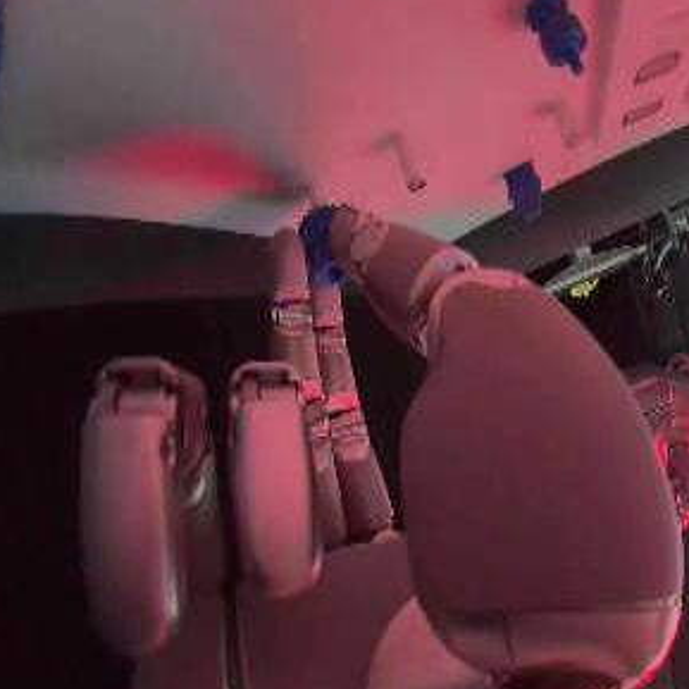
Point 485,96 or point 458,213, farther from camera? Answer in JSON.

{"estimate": "point 458,213"}

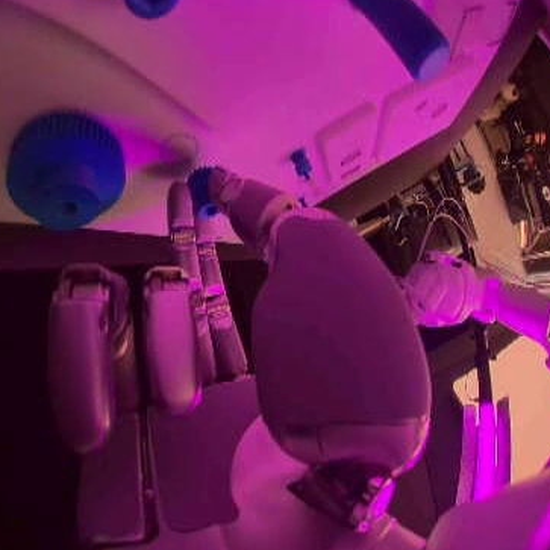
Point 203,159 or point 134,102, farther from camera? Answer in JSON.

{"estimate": "point 203,159"}

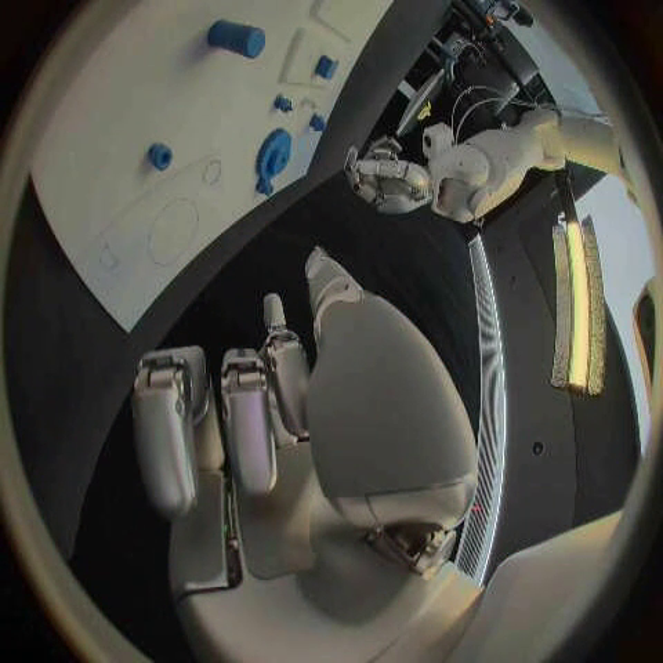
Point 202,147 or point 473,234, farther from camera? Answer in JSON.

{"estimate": "point 473,234"}

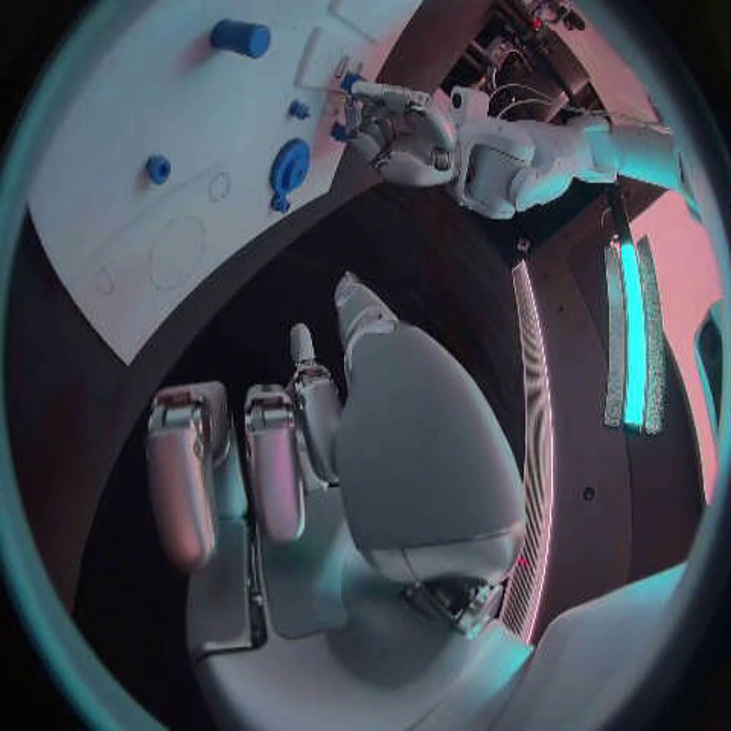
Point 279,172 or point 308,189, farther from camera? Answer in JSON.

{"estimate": "point 308,189"}

